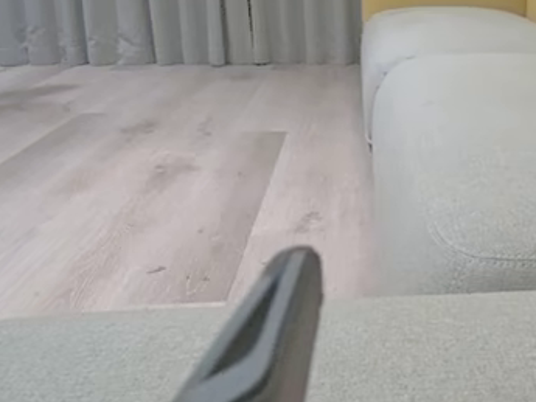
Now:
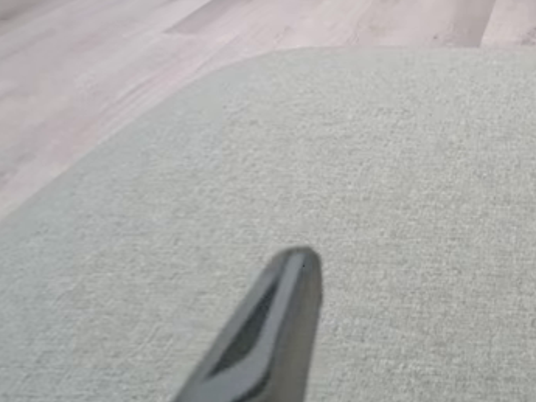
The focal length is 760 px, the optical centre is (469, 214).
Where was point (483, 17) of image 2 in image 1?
[254, 206]
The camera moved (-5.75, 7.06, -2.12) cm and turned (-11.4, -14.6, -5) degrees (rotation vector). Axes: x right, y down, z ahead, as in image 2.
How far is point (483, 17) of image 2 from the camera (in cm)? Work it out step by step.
Same point in image 1: (254, 206)
Lens distortion: small
Corrected for the turn = (254, 206) rotated by (11.4, 14.6, 5) degrees = (459, 45)
Disparity in y = 45 - 17 = 28 px
Pixels from centre = 45 - 214 = -169 px
Depth = (focal length * move down - pixels from centre * move ahead) / disparity = (760 * 7.06 - (-169) * (-2.12)) / 28 = (5365.6 - 358.28) / 28 = 5007.32 / 28 = 178.8 cm
